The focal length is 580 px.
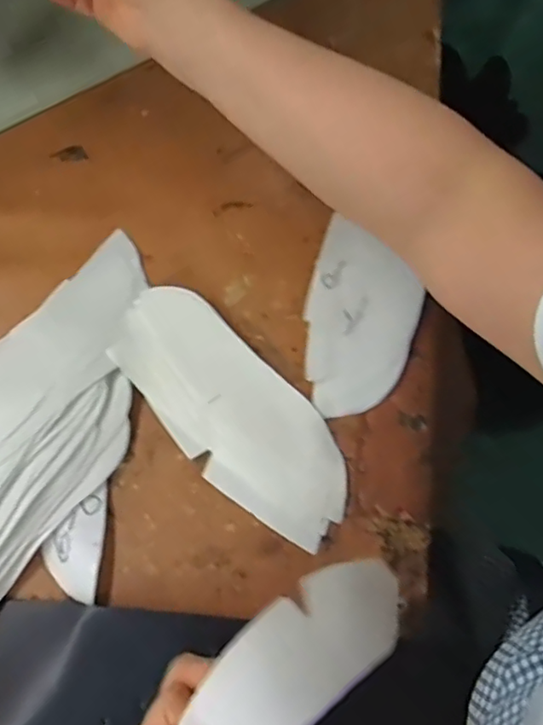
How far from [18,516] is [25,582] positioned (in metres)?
0.05

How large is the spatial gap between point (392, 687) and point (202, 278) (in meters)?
0.39

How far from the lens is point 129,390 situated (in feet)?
1.47

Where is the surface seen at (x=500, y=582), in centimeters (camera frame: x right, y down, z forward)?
(20.5, 19.6, 51.9)

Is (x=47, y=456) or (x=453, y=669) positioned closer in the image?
(x=47, y=456)

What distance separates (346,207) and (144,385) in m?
0.20

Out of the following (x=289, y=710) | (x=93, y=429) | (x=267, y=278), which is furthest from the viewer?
(x=267, y=278)

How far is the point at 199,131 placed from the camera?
527 mm

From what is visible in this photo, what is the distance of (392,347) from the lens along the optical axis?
452 mm

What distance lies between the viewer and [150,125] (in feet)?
1.76

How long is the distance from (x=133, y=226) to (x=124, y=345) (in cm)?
11.7

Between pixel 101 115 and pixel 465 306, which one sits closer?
pixel 465 306

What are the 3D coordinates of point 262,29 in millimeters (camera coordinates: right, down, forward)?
(-5, -212, 367)

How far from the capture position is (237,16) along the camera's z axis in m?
0.37

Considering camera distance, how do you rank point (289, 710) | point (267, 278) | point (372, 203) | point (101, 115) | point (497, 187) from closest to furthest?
point (289, 710) < point (497, 187) < point (372, 203) < point (267, 278) < point (101, 115)

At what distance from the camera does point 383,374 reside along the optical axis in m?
0.45

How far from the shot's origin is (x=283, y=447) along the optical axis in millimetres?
441

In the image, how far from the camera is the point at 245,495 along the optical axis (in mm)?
435

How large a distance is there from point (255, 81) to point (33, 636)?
0.41m

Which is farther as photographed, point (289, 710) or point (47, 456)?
point (47, 456)

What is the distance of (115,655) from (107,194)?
36.9 centimetres

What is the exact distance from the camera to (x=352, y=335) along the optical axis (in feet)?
1.49

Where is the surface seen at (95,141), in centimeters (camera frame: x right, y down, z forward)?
(-16.2, -20.3, 52.9)
